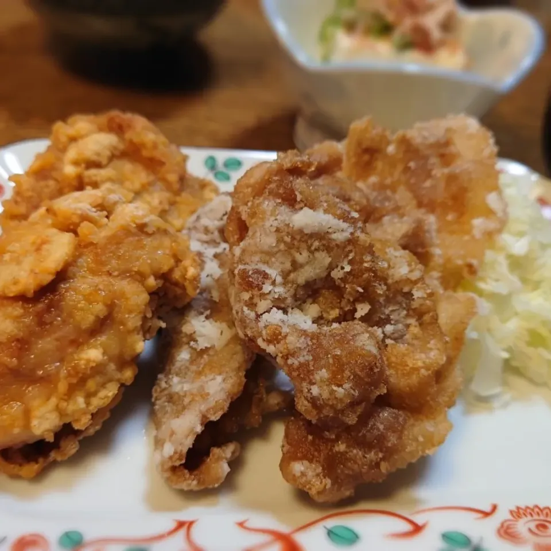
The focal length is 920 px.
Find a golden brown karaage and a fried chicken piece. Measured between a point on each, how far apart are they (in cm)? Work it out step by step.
Golden brown karaage: pixel (363, 289), depth ≈ 19.9 cm
Fried chicken piece: pixel (206, 371), depth ≈ 20.2 cm
Offset across the image ≈ 3.9 cm
Depth offset = 20.2 − 19.9 = 0.3 cm
Total distance = √(offset across the image² + depth offset²) = √(3.9² + 0.3²) = 3.9 cm
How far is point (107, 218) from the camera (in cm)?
20.5
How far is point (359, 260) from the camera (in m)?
0.20
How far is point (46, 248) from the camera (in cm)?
19.3
